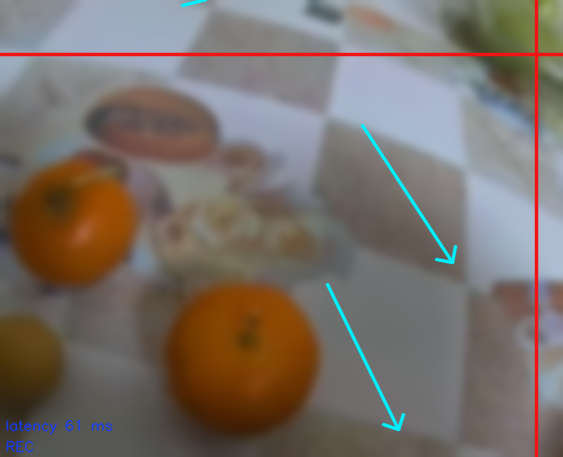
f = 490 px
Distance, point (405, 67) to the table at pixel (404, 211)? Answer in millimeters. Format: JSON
{"result_mm": 103}

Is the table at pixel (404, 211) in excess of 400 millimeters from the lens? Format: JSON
{"result": false}

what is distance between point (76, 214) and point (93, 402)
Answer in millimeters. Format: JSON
{"result_mm": 53}

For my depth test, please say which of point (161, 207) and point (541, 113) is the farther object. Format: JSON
{"result": "point (541, 113)"}

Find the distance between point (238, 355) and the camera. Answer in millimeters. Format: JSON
{"result_mm": 110}

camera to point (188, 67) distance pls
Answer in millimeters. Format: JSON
{"result_mm": 208}

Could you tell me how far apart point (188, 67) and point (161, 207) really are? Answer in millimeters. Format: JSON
{"result_mm": 79}

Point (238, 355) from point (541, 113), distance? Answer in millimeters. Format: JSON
{"result_mm": 266}

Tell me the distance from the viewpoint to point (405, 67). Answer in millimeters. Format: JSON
{"result_mm": 251}

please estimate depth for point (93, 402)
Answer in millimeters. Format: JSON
{"result_mm": 124}

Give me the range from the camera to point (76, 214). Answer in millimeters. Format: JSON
{"result_mm": 122}

